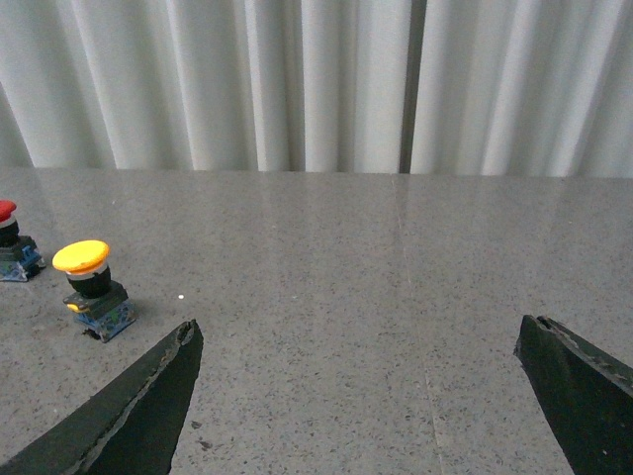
To bring the tool in line with the red button near 7,207, nudge it left.
Horizontally, the yellow button near 84,256 is offset from the gripper to the left.
From the lens, the yellow button near 84,256 is about 11.6 in away.
